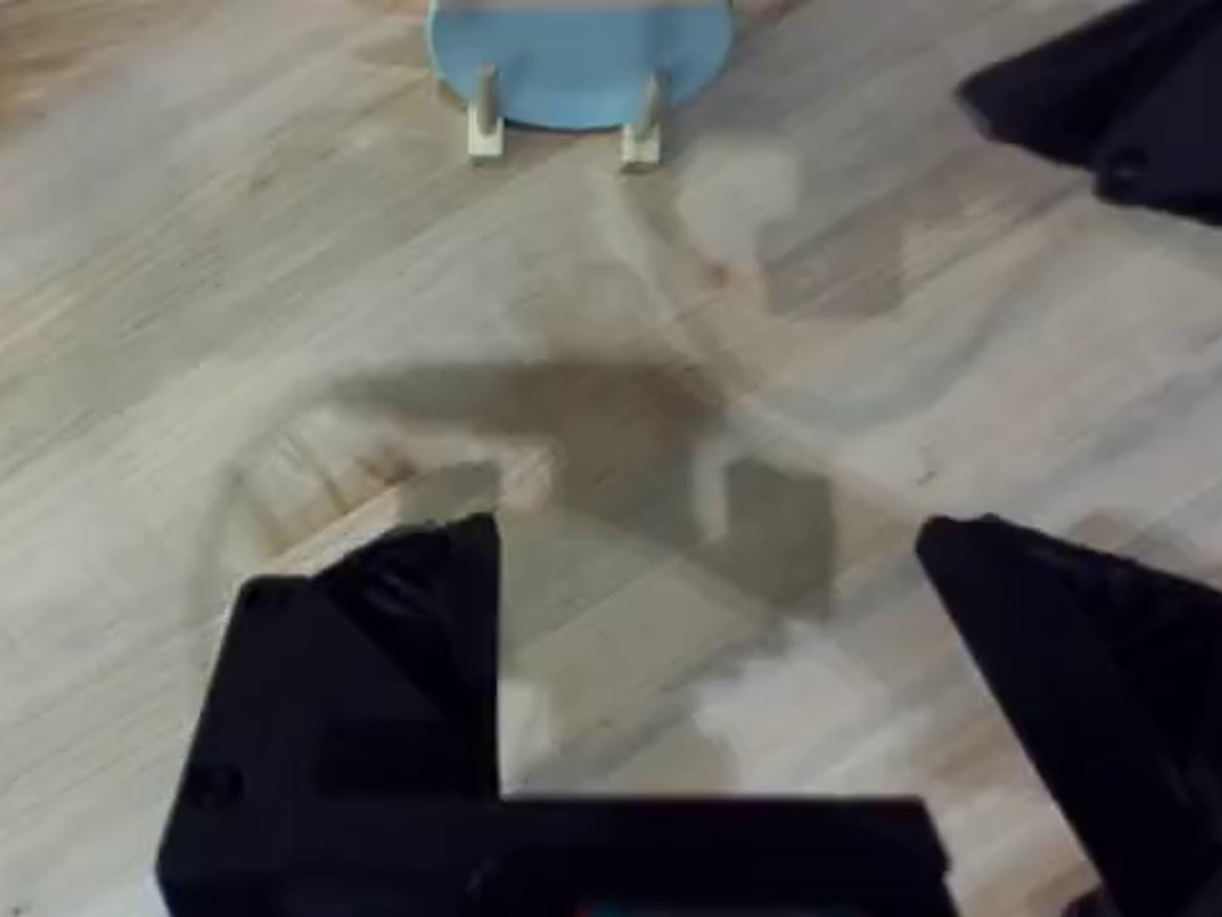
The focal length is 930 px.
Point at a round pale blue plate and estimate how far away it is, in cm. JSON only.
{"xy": [577, 60], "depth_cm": 36.7}
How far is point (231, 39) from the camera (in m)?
0.41
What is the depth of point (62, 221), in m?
0.41
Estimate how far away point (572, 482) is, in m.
0.42
